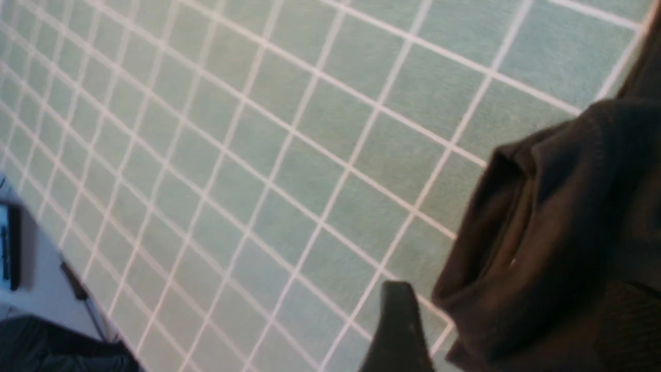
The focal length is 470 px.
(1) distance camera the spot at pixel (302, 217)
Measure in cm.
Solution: Maybe 26.9 cm.
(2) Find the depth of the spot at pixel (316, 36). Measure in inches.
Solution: Maybe 10.3 in.
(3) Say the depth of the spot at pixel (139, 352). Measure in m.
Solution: Around 0.340 m.
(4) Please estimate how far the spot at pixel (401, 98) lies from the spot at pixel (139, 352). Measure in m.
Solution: Approximately 0.261 m.
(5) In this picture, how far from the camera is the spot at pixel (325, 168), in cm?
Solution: 26.1 cm, roughly.
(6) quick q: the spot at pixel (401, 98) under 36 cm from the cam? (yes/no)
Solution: Yes
